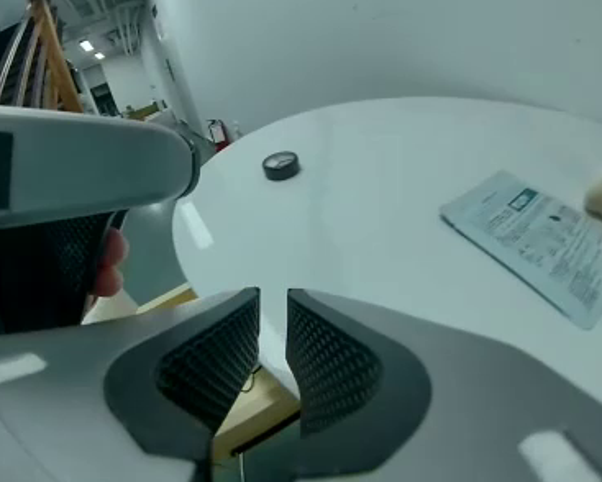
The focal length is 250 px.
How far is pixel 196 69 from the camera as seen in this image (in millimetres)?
1650

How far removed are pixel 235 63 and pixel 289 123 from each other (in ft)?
3.325

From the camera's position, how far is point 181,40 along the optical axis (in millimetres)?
1595

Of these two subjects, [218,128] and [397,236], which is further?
[218,128]

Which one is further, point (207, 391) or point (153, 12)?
point (153, 12)

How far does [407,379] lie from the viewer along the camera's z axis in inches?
2.29

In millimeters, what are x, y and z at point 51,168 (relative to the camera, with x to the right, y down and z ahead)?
(-61, -14, 42)

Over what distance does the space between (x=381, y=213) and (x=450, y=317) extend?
0.108m

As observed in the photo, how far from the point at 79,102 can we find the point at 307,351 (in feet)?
10.063

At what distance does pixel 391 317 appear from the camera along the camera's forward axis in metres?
0.086

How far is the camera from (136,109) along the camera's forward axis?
3.243 meters

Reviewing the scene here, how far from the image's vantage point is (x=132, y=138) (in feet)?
0.181

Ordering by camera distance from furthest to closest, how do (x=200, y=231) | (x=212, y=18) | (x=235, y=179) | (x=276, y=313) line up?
(x=212, y=18), (x=235, y=179), (x=200, y=231), (x=276, y=313)

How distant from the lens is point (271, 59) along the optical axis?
83.7 centimetres

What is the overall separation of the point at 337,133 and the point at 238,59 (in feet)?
3.557

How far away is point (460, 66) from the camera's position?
0.376m

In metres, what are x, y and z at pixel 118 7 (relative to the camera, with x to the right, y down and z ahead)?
(-2.651, -3.205, 1.943)

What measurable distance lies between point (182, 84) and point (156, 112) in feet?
5.478

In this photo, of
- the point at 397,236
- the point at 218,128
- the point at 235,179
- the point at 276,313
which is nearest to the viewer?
the point at 276,313

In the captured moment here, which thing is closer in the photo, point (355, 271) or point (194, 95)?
point (355, 271)

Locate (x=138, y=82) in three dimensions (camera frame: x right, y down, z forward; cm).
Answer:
(-274.4, -251.8, 303.6)

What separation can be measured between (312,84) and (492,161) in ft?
2.320

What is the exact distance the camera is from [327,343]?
0.086 meters
